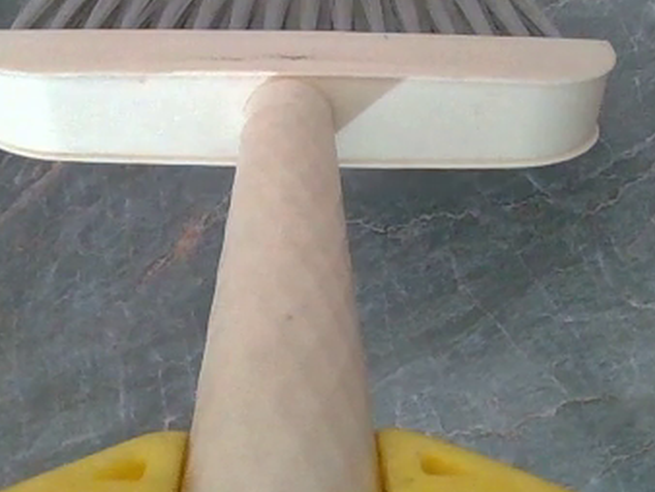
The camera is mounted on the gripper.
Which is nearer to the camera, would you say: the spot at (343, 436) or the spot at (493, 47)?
The spot at (343, 436)

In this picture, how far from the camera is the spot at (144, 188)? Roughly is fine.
34 cm

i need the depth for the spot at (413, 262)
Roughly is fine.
26 cm

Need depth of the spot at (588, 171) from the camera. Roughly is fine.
23 cm

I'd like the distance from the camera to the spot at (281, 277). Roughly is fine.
10 cm

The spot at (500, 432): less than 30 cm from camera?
Yes

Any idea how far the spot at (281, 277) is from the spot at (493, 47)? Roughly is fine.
10 cm

